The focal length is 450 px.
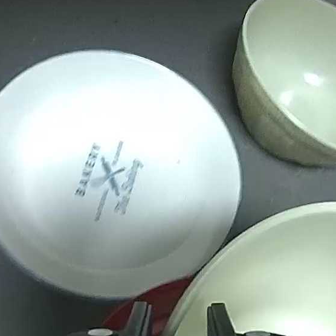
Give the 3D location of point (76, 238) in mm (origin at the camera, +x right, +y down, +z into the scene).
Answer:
(-57, 44, 277)

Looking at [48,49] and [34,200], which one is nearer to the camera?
[34,200]

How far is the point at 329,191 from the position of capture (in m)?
0.361

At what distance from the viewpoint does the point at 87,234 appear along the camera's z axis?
0.918 feet

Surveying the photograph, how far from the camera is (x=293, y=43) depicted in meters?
0.368

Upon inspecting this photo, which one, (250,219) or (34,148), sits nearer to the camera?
(34,148)

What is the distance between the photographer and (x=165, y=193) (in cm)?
30.7

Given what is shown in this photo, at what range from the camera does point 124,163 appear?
0.309m

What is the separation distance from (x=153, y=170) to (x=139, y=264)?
0.067 m

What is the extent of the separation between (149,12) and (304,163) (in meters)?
0.188

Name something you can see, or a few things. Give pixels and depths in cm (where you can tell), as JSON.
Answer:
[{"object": "red dish", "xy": [121, 315]}, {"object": "large cream bowl", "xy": [322, 299], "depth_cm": 19.6}, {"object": "smaller cream bowl", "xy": [314, 81], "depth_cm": 38.4}]

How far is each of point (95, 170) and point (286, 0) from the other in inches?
8.03

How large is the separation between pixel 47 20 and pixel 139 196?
171 millimetres

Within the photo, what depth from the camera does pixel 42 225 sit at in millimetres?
272

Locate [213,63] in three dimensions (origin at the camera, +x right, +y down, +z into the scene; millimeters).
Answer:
(39, -90, 380)

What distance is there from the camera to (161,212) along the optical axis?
30.1 cm

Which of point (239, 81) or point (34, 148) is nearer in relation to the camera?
point (34, 148)

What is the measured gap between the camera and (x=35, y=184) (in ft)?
0.921
